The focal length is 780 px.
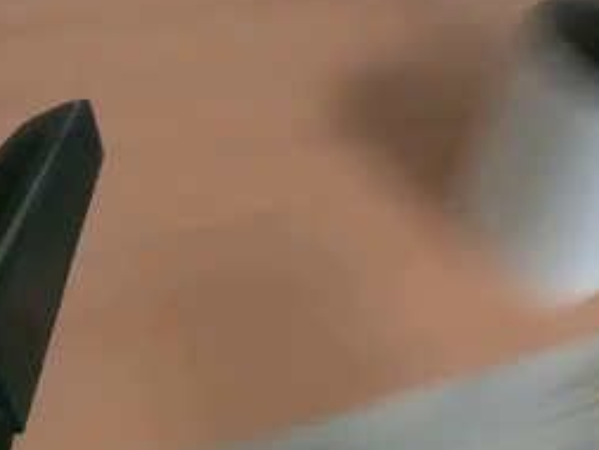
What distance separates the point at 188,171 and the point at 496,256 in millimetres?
264

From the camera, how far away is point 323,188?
661 millimetres

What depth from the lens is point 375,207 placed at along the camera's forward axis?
654 mm

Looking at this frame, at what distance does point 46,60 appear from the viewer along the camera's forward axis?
730 mm

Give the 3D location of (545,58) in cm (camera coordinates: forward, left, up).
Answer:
(49.0, -16.2, 11.0)

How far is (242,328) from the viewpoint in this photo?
56.4 centimetres

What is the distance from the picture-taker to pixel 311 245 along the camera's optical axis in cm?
62.1

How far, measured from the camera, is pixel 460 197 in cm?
63.9

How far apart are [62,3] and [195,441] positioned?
0.50 metres

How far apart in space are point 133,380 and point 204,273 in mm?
100

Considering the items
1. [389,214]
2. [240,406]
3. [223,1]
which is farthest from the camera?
[223,1]

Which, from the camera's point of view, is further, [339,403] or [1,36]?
[1,36]

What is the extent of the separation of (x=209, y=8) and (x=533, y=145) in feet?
1.43

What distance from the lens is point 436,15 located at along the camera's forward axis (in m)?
0.86

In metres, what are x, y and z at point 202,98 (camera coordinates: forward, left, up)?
(0.720, 0.090, 0.121)

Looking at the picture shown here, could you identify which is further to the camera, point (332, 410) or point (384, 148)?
point (384, 148)

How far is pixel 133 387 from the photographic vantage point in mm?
526

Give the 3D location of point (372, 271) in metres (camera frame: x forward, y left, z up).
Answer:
(0.611, -0.059, -0.035)

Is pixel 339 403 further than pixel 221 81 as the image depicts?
No

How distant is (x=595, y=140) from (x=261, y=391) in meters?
0.28

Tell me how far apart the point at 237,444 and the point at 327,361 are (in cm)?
8.7

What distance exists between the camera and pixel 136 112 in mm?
695

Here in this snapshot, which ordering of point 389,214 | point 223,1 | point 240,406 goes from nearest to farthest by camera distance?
point 240,406 < point 389,214 < point 223,1
